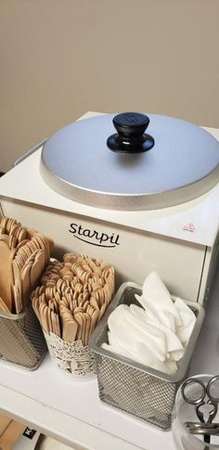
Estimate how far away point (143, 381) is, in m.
0.454
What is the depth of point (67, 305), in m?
0.468
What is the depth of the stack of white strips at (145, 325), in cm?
45.9
